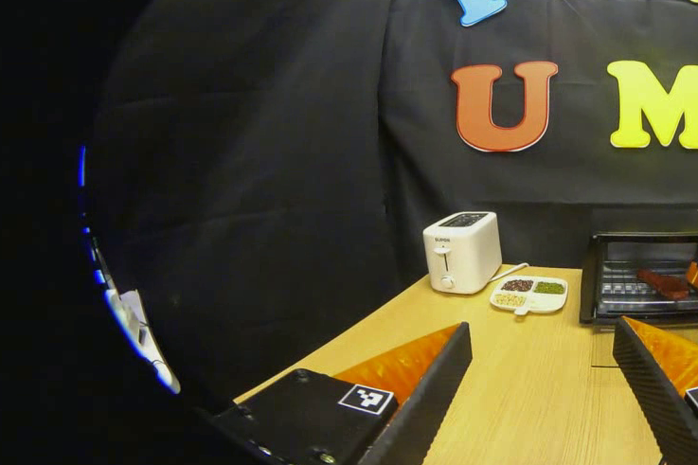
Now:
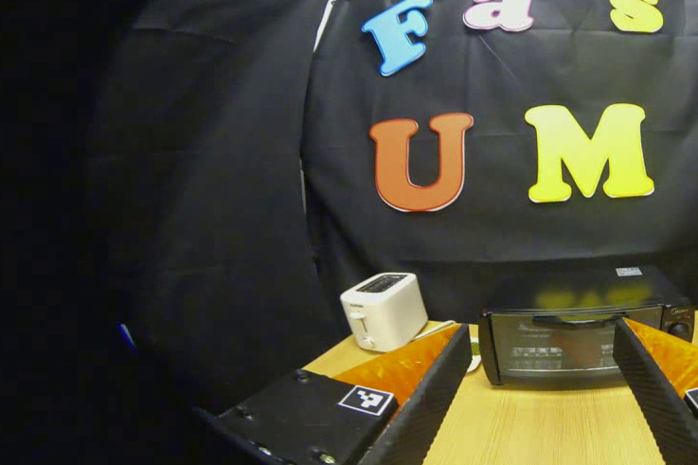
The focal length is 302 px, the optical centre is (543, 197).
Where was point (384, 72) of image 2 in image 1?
[465, 23]
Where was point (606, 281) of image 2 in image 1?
[690, 218]
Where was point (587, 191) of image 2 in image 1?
[664, 141]
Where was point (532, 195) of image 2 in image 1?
[614, 140]
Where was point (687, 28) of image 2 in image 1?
out of view
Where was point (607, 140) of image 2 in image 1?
[683, 96]
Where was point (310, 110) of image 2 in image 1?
[385, 56]
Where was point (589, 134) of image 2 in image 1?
[667, 89]
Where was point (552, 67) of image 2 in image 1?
[631, 28]
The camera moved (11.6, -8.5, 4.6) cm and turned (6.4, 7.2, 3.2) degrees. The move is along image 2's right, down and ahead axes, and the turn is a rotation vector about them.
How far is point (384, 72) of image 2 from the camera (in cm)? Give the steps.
In image 1: (465, 23)
Lens distortion: too large to triangulate
Depth ≈ 81.0 cm
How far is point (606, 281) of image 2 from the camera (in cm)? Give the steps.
In image 1: (690, 218)
Lens distortion: too large to triangulate
Depth ≈ 54.3 cm
